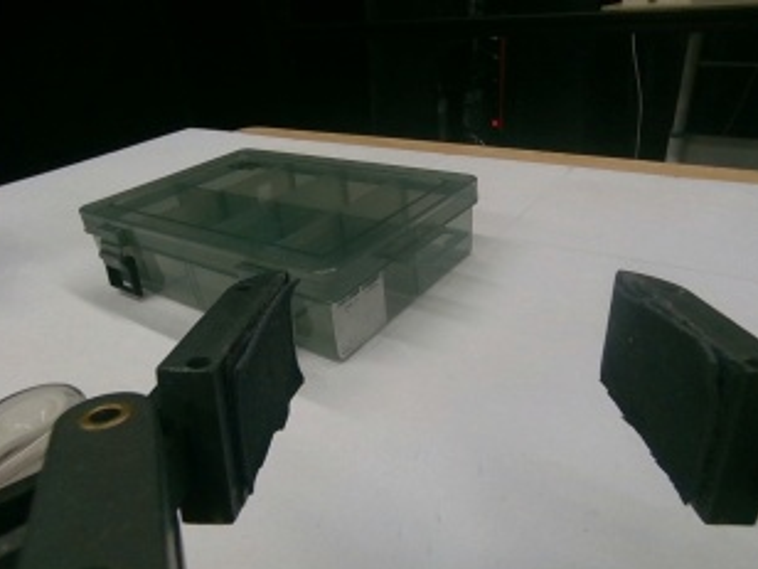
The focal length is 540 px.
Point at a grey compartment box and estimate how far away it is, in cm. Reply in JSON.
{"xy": [175, 225], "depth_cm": 27.7}
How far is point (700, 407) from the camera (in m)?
0.076
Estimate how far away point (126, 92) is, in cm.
98.1
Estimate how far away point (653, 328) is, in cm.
8.7
